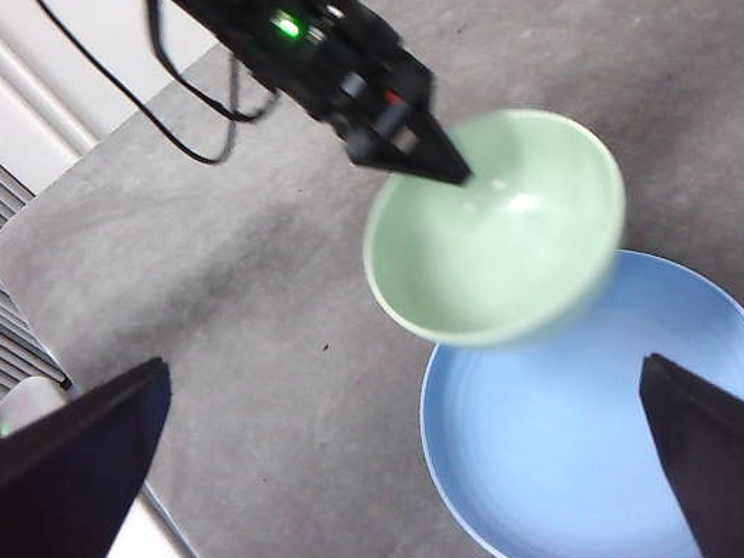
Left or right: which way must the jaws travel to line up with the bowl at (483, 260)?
right

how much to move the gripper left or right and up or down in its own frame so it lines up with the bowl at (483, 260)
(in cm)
4.8 right; 9.2 down

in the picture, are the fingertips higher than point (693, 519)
yes

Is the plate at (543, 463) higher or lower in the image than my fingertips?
lower

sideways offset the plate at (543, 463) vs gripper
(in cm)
7.9 right

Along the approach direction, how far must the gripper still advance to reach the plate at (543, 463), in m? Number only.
0.190

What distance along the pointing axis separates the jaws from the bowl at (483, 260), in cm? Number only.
25.4

